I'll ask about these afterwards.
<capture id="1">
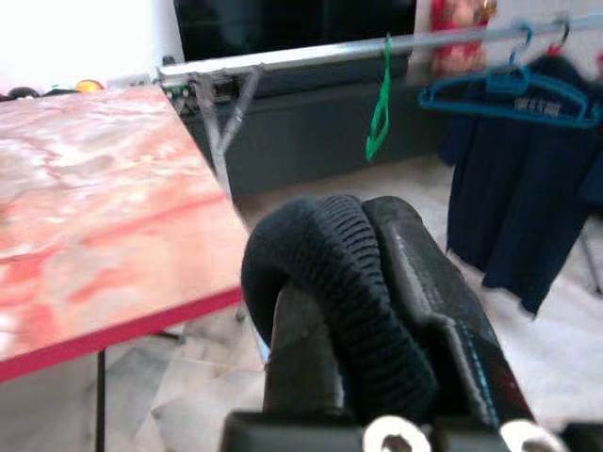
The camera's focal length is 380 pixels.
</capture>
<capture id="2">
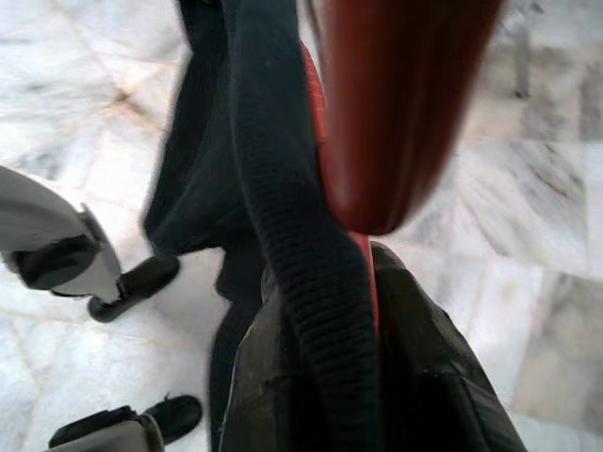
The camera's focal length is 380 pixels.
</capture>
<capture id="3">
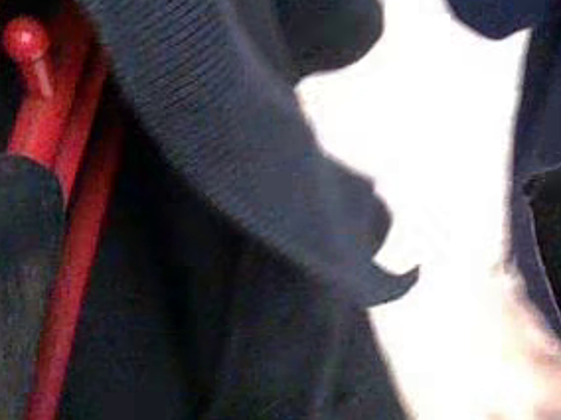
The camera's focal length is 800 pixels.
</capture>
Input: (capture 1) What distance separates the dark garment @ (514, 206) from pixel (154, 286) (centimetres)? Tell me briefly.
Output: Measured in 3D, the distance from the dark garment @ (514, 206) to pixel (154, 286) is 92.0 cm.
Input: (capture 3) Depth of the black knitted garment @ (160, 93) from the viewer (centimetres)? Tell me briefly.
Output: The black knitted garment @ (160, 93) lies at roughly 10.3 cm from the camera.
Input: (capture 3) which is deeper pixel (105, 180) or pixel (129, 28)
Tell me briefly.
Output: Comparing pixel (129, 28) and pixel (105, 180), the more distant object is pixel (105, 180).
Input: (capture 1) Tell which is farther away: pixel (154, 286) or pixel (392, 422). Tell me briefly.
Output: Between pixel (154, 286) and pixel (392, 422), the object deeper in the scene is pixel (154, 286).
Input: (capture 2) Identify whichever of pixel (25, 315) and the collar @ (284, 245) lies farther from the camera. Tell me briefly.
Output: Between pixel (25, 315) and the collar @ (284, 245), the one lying at greater depth is pixel (25, 315).
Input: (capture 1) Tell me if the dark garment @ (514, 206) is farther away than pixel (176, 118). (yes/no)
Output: Yes
